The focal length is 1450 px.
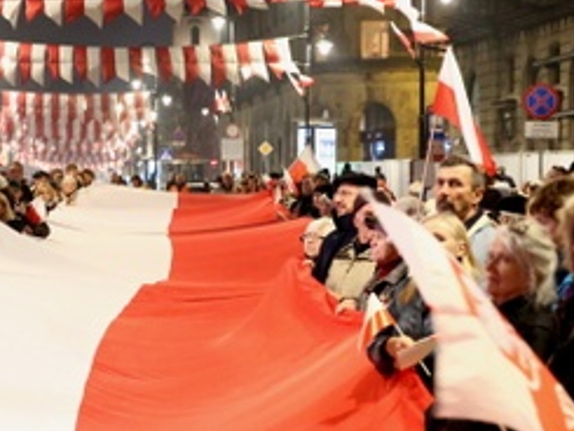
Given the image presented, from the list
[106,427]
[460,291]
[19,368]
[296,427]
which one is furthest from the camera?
[19,368]

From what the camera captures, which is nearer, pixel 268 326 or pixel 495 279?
pixel 495 279

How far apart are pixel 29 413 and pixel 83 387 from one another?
3.67 feet

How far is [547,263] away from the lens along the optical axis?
6.00 metres

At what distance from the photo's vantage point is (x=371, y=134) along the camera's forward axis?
79.0m

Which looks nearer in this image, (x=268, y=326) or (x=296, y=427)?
(x=296, y=427)

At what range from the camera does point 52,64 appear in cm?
3853

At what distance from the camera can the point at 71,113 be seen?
56.1m

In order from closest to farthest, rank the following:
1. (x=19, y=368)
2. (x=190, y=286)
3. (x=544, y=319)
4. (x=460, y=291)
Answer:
(x=460, y=291)
(x=544, y=319)
(x=19, y=368)
(x=190, y=286)

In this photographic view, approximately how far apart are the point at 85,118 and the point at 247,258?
35.4 m

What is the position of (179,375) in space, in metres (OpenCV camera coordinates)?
(-0.85, 1.26, 11.41)

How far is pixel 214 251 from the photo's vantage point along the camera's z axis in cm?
2237

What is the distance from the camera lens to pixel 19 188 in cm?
2321

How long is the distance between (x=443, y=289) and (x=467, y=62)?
6013 cm

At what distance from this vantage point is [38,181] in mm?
27520

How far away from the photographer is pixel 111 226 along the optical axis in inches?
1061

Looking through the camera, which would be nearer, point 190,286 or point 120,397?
point 120,397

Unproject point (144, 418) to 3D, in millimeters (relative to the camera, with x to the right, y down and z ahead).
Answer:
(-940, 1333, 9547)

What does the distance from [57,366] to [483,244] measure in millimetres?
4247

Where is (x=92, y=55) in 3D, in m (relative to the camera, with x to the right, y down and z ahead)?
(-4.96, -4.09, 36.89)

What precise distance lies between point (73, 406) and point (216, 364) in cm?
212

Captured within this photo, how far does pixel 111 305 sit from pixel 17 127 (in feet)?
196

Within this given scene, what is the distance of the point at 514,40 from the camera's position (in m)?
56.6
